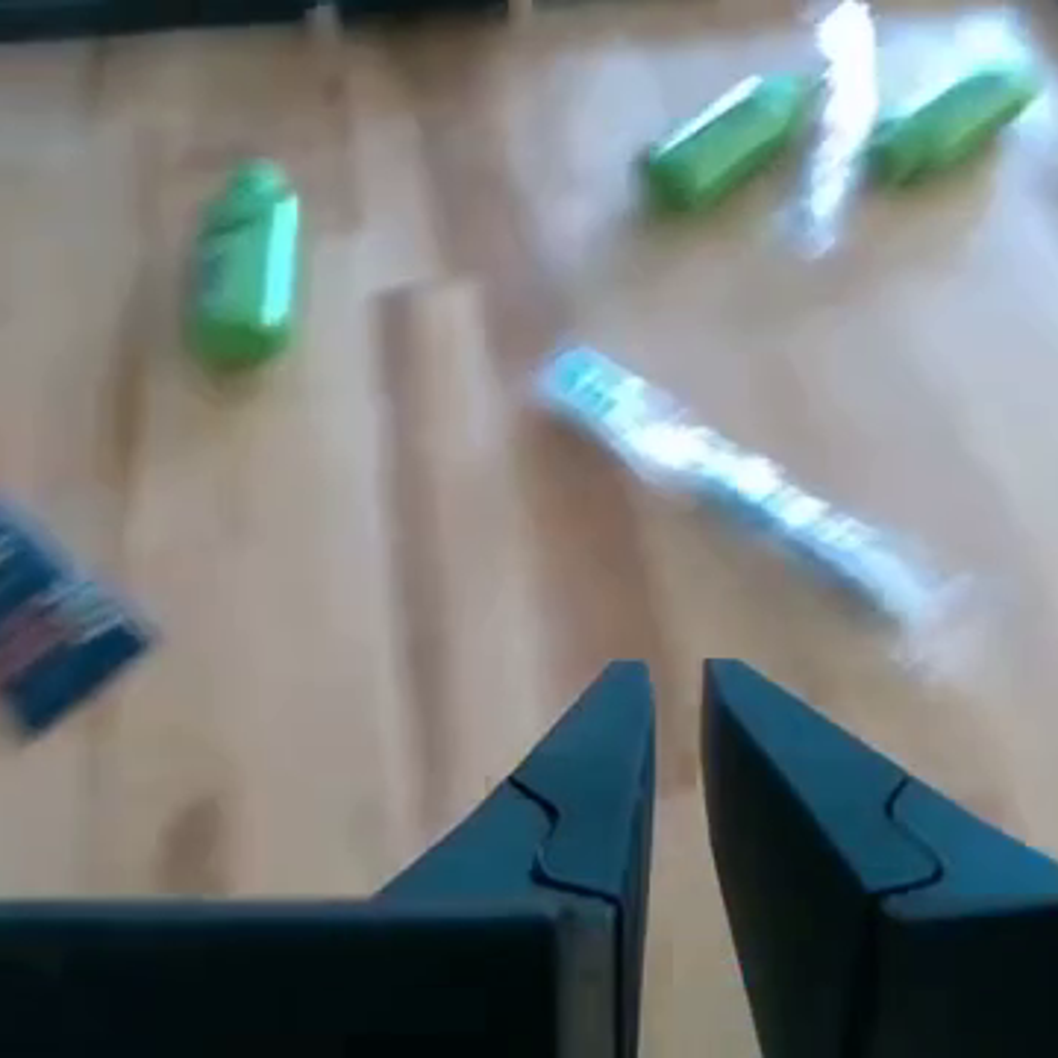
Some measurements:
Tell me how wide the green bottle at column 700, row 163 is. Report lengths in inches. ~1.4 inches
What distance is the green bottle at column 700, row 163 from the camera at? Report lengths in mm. ~419 millimeters
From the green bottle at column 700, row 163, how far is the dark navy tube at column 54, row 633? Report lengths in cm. ~31.5 centimeters
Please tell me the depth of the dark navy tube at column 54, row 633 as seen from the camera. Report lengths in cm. ~29.7 centimeters
